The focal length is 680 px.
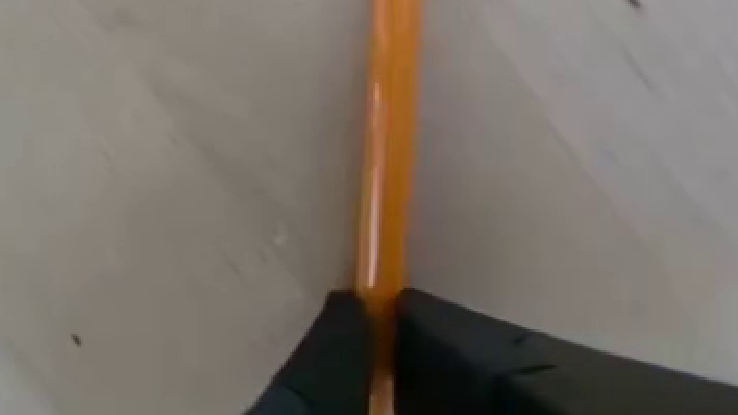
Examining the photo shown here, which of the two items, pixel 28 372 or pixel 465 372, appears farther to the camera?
pixel 28 372

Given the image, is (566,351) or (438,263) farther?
(438,263)

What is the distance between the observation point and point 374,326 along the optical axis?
102mm

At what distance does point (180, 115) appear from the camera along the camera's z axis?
9.9 centimetres

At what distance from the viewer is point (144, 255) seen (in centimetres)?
10.2

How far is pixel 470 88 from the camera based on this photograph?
0.100 meters

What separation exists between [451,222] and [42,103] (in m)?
0.064

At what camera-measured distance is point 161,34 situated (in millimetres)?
97

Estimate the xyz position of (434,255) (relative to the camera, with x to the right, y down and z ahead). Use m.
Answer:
(0.010, 0.007, 0.104)

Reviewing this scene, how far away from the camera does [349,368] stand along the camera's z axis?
0.253ft

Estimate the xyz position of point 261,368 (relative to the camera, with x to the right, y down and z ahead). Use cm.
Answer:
(-1.7, 2.5, 10.6)

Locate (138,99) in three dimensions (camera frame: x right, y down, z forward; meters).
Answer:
(-0.035, -0.016, 0.098)

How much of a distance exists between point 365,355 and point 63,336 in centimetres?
5.3

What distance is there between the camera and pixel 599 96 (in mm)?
101

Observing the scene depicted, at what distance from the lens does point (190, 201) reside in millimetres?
101

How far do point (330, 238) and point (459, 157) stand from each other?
0.075ft

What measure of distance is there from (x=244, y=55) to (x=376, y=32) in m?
0.019

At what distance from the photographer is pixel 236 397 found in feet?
0.349

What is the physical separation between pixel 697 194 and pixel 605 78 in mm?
22

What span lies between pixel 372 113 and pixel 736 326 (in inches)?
2.55
